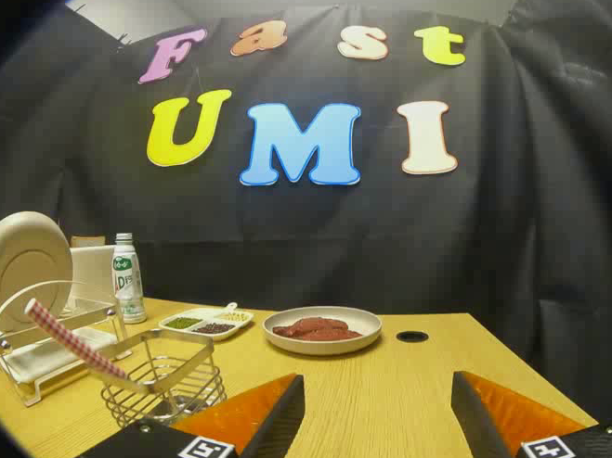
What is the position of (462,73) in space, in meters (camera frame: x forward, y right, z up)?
(0.826, 0.487, 0.645)

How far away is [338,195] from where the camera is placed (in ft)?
2.687

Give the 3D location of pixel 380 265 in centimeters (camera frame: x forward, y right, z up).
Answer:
(75.7, 18.9, -10.7)

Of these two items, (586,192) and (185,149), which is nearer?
(586,192)

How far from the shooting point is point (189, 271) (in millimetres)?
839

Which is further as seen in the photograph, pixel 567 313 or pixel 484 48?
pixel 484 48

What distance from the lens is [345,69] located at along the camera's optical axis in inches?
35.51

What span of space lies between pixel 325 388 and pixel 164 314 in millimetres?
473

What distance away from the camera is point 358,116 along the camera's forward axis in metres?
0.861

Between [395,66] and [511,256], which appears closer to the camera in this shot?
[511,256]

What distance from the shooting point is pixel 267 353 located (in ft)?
1.244

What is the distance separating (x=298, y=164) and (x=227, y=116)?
0.335 metres

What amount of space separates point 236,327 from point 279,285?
32.9 centimetres

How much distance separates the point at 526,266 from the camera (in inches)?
25.45

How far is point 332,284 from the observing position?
773 millimetres

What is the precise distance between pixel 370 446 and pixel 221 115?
1.031 metres

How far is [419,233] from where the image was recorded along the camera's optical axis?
752 mm
